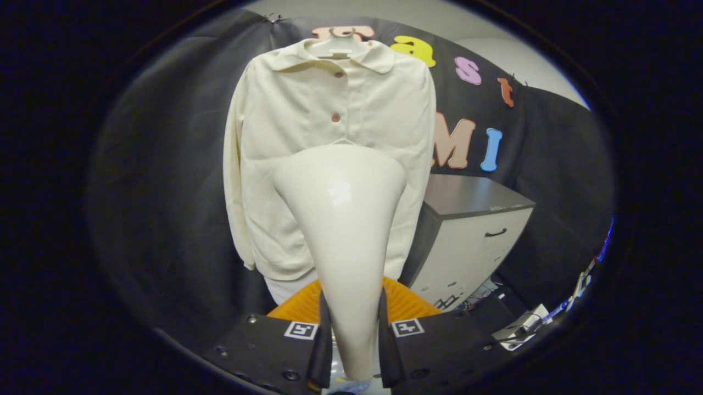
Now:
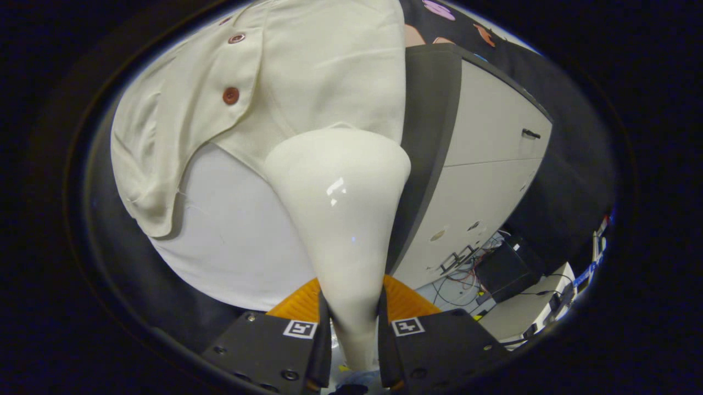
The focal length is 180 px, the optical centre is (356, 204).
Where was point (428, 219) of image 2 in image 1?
[418, 281]
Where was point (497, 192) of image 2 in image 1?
[466, 265]
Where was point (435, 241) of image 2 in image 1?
[423, 291]
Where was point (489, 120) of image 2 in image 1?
[453, 240]
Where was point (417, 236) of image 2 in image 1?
[412, 288]
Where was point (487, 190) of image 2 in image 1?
[456, 266]
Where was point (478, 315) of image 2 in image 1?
hidden
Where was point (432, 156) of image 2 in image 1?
[420, 257]
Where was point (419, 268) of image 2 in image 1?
hidden
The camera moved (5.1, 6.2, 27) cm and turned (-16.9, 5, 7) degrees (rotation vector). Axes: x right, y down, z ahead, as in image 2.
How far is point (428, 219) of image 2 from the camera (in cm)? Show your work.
Match in image 1: (418, 281)
Lens distortion: too large to triangulate
Depth by eye ≈ 23.7 cm
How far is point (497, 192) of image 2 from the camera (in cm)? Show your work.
Match in image 1: (466, 265)
Lens distortion: too large to triangulate
Depth by eye ≈ 27.5 cm
